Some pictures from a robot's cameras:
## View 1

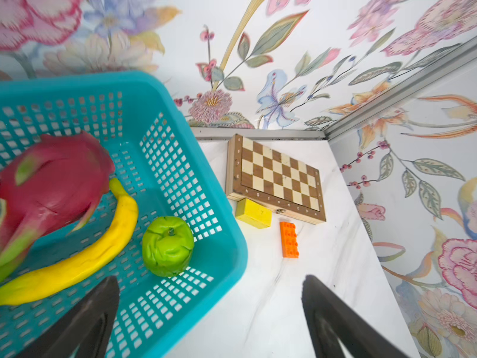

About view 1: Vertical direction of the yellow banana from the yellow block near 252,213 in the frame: down
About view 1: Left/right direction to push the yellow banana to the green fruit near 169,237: right.
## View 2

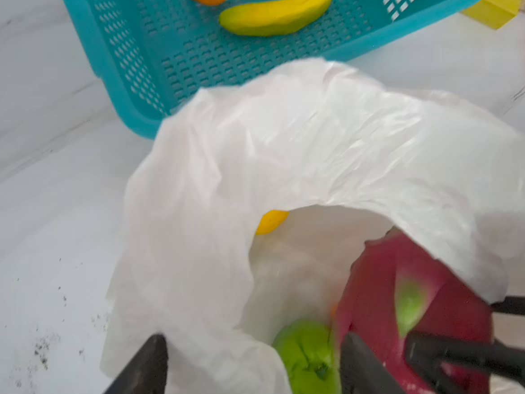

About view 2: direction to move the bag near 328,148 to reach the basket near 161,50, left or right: left
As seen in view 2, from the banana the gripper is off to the left.
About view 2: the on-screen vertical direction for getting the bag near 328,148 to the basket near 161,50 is up
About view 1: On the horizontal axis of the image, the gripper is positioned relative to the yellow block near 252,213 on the left.
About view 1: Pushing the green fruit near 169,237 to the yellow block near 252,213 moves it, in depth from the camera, farther
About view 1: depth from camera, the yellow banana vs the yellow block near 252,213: closer
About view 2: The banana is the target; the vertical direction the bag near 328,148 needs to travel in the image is up.
